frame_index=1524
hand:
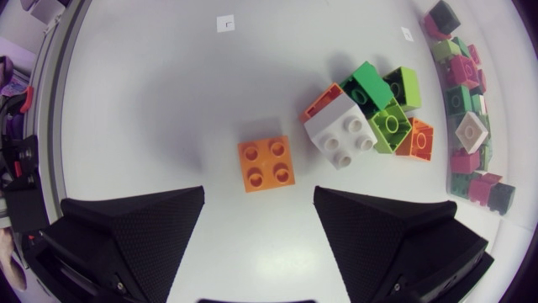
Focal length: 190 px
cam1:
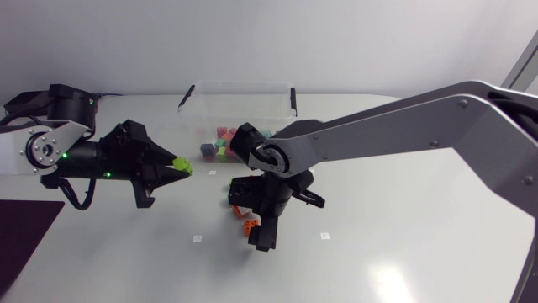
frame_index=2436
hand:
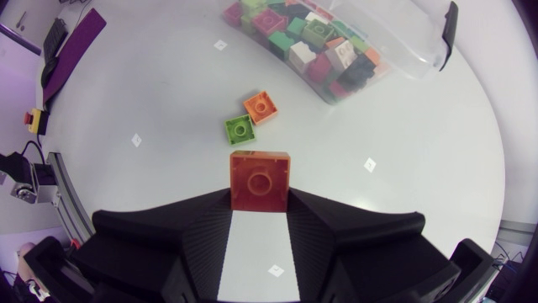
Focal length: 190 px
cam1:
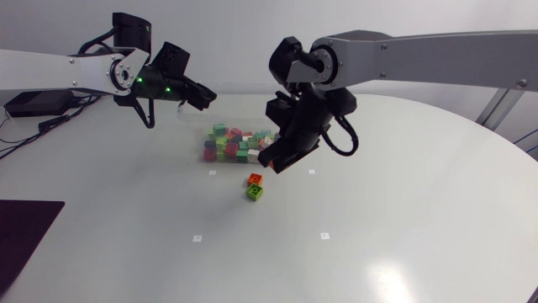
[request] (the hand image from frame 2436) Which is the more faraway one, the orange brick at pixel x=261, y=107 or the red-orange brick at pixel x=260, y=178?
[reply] orange brick
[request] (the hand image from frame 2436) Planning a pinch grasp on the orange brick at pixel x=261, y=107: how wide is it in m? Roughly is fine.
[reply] 0.03
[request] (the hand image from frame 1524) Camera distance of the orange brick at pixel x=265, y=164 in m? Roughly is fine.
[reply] 0.12
